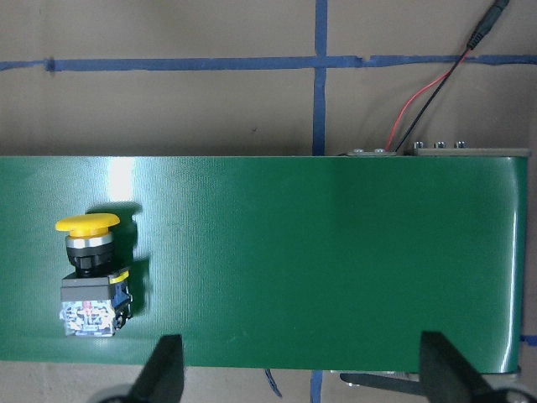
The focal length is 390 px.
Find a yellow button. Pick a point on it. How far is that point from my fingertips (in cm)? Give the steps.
Where the fingertips would meet: at (298, 342), depth ≈ 16.0 cm
Yellow button: at (92, 226), depth ≈ 26.0 cm
Forward = object depth - fingertip depth = 26.0 - 16.0 = 10.0 cm
Right of the fingertips ≈ -13.0 cm
Down from the fingertips ≈ -4.1 cm
Straight-line distance = √(forward² + right² + down²) = √(10.0² + (-13.0)² + (-4.1)²) = 16.9 cm
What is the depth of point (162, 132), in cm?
33.9
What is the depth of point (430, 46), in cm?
32.4
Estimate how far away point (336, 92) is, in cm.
33.0
